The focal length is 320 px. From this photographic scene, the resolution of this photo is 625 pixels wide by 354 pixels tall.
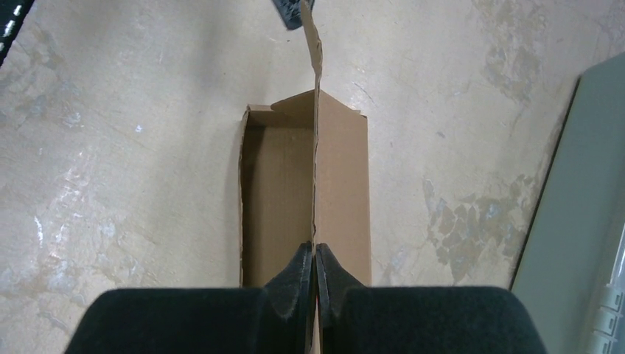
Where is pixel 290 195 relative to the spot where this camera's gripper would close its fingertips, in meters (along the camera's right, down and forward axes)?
(-0.023, -0.014, 0.129)

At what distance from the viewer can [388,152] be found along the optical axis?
324mm

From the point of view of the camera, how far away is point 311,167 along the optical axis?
0.279 metres

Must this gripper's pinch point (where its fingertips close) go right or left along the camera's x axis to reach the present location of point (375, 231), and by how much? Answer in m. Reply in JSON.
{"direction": "right", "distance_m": 0.058}

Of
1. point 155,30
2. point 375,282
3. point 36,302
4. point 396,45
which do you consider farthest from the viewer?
point 396,45

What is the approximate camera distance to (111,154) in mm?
246

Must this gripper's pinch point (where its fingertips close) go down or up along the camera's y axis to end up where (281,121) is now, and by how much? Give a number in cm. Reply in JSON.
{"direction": "up", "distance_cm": 7.8}

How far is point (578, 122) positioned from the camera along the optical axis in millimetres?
381

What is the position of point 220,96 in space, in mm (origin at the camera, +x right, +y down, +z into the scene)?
(-84, -72, 274)

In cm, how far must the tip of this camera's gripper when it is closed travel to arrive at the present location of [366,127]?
15.0

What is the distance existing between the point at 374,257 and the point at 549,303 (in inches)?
6.92

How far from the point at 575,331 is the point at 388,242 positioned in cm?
17.4

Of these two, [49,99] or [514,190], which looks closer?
[49,99]

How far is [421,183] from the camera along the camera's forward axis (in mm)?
334

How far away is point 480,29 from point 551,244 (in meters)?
0.254

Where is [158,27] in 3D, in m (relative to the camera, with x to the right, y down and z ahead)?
(-0.132, -0.127, 0.261)

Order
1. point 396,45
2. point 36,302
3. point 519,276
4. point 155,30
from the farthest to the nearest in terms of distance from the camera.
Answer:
point 519,276 > point 396,45 > point 155,30 > point 36,302

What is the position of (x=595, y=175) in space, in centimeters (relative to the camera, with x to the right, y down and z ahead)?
(28.7, -0.6, 32.8)

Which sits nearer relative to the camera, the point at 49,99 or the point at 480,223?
the point at 49,99

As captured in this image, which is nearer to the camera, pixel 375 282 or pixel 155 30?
pixel 155 30

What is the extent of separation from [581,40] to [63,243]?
627 mm

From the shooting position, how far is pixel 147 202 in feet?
0.826

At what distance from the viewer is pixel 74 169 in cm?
23.8

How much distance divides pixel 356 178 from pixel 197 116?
14.2 cm

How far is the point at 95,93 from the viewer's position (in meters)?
0.245

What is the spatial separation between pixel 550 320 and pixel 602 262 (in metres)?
0.071

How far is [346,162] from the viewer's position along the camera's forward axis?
0.801ft
